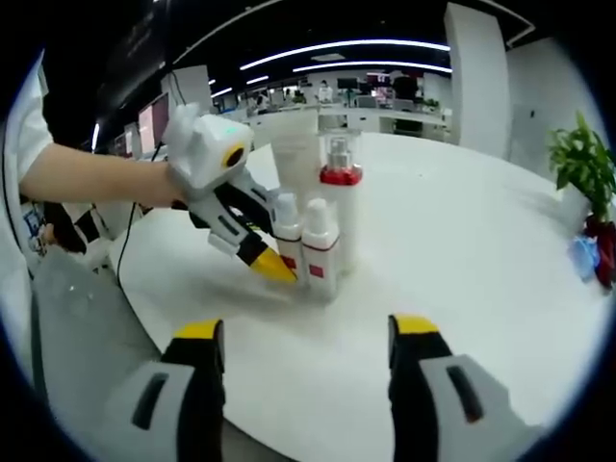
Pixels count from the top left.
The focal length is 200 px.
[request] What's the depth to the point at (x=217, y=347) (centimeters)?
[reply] 8 cm.
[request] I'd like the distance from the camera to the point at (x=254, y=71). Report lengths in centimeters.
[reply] 412 cm.
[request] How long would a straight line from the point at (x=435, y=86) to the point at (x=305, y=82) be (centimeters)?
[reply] 364 cm.
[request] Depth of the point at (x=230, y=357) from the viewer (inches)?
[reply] 7 in.
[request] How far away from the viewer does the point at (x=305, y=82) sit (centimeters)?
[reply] 451 cm.
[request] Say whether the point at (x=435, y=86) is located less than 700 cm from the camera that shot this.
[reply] Yep.
